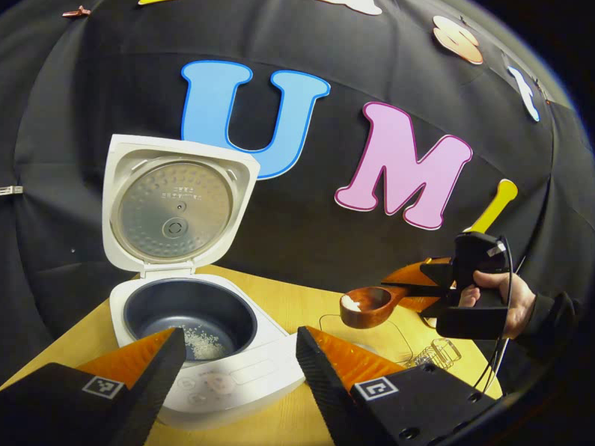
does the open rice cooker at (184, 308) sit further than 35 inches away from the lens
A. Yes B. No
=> B. No
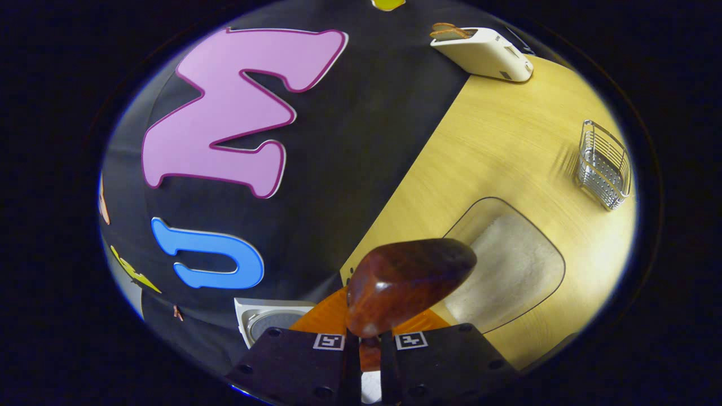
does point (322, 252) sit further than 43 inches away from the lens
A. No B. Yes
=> A. No
